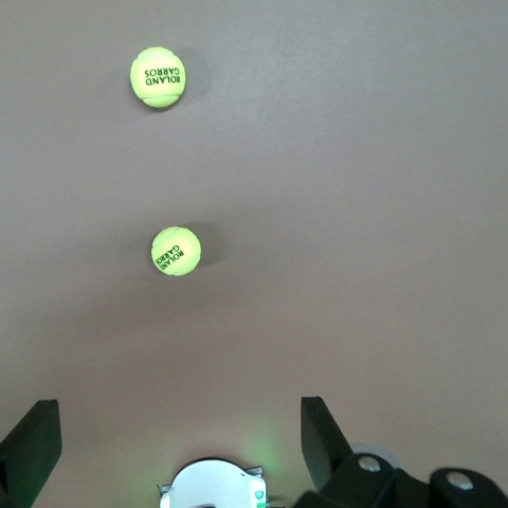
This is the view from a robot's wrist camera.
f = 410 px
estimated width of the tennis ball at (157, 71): 6.4 centimeters
